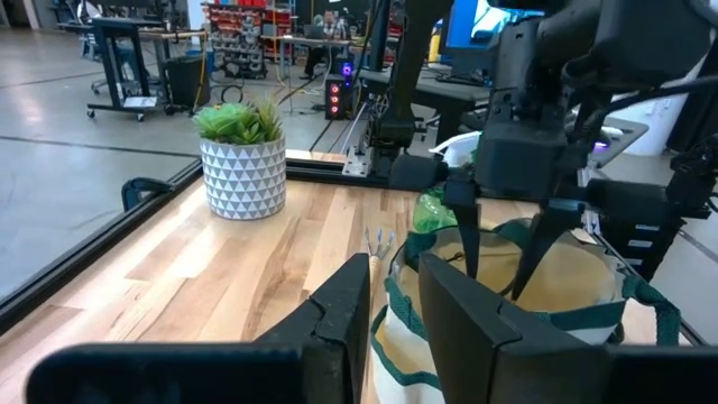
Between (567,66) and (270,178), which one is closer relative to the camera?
(567,66)

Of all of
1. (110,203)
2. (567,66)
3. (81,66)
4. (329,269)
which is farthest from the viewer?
(81,66)

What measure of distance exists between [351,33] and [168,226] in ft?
17.272

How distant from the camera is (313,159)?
2.612ft

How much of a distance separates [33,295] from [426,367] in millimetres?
427

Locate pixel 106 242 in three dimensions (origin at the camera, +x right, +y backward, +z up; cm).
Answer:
(-34.4, -48.2, -5.0)

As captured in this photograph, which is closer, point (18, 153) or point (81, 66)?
point (18, 153)

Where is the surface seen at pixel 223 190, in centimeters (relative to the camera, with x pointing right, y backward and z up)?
(-21.2, -55.5, 2.3)

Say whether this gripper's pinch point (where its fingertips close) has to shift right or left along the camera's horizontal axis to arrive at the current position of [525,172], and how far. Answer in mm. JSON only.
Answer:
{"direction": "right", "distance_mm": 92}

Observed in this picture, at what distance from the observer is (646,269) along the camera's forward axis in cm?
74.8

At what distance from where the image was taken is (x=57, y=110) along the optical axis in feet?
12.637

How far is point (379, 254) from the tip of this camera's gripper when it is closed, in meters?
0.417

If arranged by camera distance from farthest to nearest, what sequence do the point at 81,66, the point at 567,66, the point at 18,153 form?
1. the point at 81,66
2. the point at 18,153
3. the point at 567,66

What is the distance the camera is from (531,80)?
0.841ft

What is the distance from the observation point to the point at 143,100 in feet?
12.756

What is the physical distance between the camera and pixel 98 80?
15.653 ft

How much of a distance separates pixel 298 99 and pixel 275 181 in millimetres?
4460

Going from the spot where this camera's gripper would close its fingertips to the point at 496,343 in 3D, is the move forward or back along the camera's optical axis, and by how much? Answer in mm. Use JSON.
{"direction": "back", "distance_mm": 51}

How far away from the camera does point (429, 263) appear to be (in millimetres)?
98

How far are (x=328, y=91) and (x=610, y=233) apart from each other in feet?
13.144

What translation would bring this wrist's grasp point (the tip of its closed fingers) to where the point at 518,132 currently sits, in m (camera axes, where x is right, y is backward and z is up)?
(0.091, -0.125, 0.066)

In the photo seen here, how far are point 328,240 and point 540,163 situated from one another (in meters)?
0.370

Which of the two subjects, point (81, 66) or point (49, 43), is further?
point (49, 43)

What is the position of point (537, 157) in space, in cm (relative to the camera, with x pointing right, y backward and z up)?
(10.7, -22.0, 2.9)

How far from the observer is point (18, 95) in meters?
4.154

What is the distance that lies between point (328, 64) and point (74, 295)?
5.306m

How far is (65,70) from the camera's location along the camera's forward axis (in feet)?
16.387
